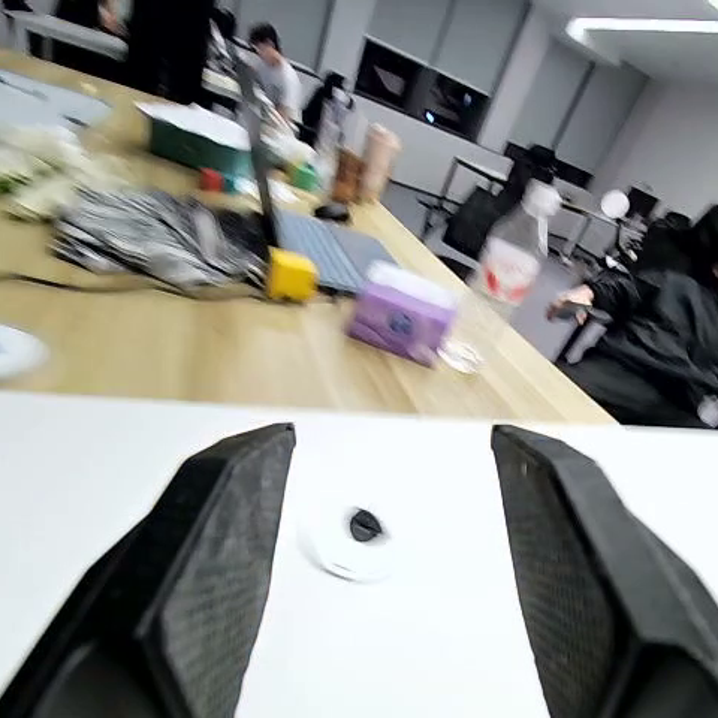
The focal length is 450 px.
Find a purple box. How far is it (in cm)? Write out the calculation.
Location: (406, 313)
Edge pixels: (360, 295), (446, 333)
Span in pixels = √((446 - 360)² + (333 - 295)²) = 94 px
Actual span ≈ 11.5 cm
Depth = focal length · actual span / span in pixels = 450 · 11.5 / 94 = 55.1 cm
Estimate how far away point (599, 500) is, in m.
0.065
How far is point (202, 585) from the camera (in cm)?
5.9
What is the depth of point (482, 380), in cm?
59.8
